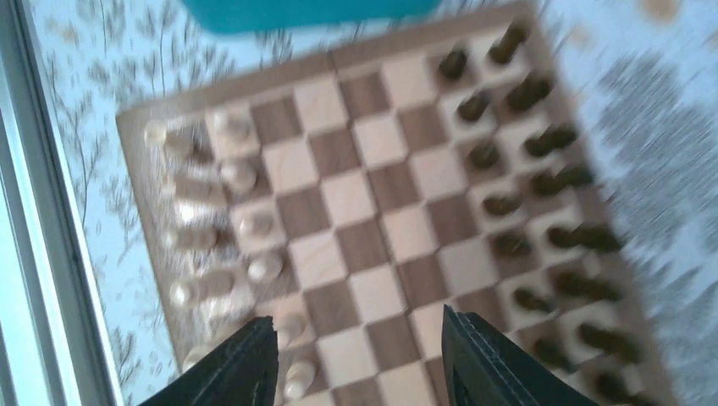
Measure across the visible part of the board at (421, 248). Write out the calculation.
Real span ~ 28.3 cm
Edge pixels: (167, 320), (601, 199)
Span in the image = sqrt((601 - 167)**2 + (320 - 199)**2) = 451 px
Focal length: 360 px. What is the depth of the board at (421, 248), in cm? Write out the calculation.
Depth = focal length * real span / span in the image = 360 * 28.3 / 451 = 22.6 cm
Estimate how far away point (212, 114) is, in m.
0.23
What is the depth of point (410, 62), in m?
0.24
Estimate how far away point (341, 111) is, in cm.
23.2
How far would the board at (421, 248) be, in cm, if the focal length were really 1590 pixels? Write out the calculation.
Depth = focal length * real span / span in the image = 1590 * 28.3 / 451 = 99.8 cm
